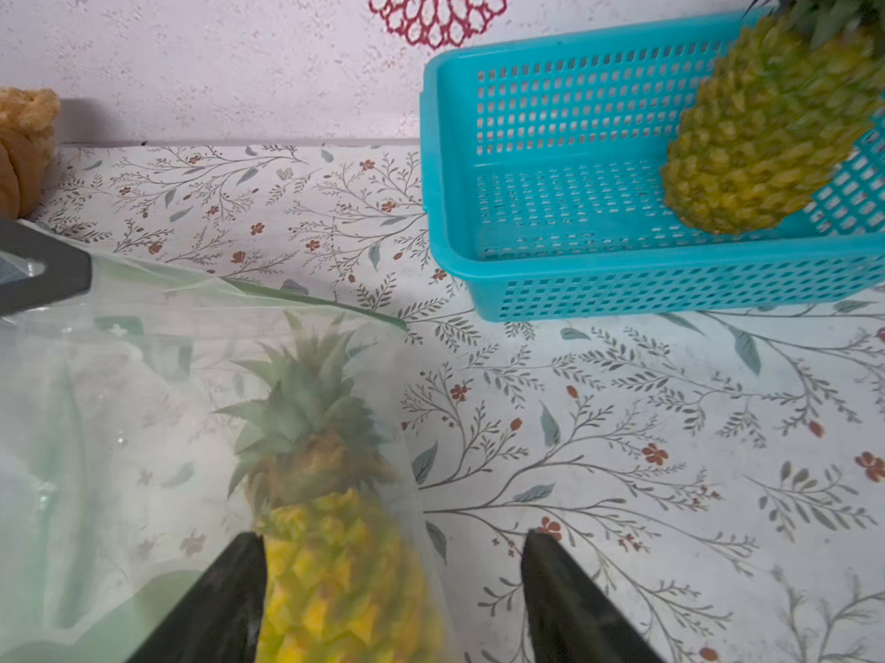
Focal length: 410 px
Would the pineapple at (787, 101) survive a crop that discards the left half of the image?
yes
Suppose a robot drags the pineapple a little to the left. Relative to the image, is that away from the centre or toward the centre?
toward the centre
